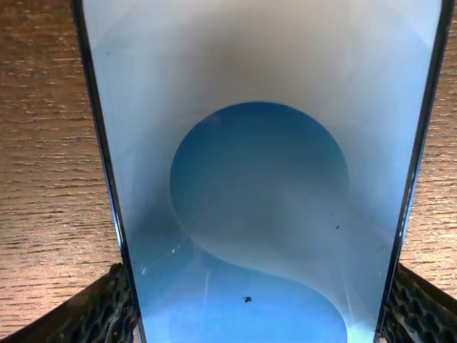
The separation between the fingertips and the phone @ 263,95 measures 57 millimetres.
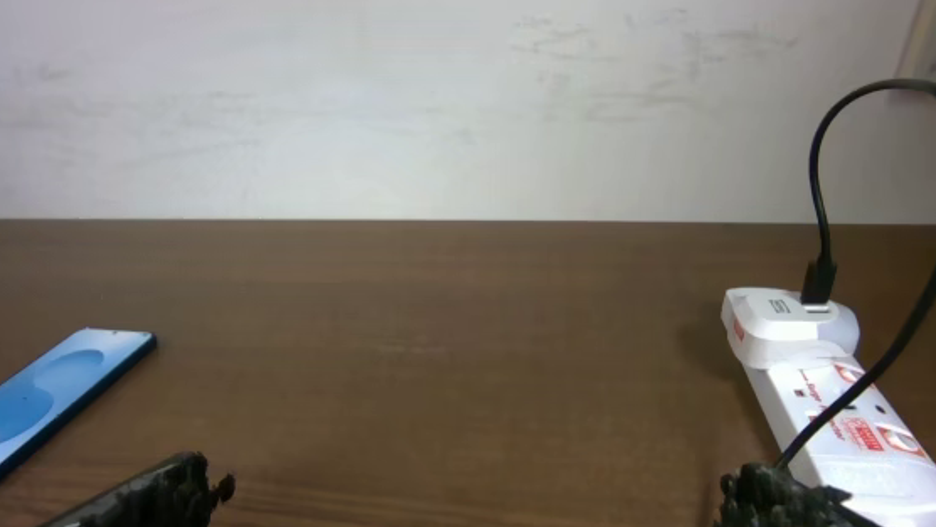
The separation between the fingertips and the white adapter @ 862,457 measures 281 millimetres.
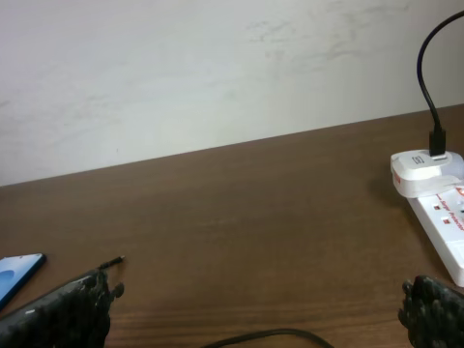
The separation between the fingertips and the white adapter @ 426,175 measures 295 millimetres.
